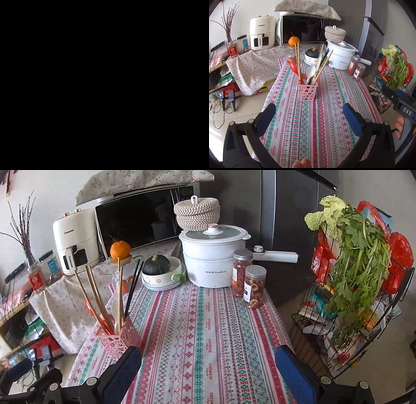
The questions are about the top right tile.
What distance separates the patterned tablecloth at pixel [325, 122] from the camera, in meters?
0.272 meters.

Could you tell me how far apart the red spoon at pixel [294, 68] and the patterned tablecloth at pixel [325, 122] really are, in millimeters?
237 millimeters.

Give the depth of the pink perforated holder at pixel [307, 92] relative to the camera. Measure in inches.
12.1 inches.

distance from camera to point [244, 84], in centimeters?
53.3 centimeters.

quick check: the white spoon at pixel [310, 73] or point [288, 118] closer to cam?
Point [288, 118].

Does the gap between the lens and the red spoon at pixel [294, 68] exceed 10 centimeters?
Yes.

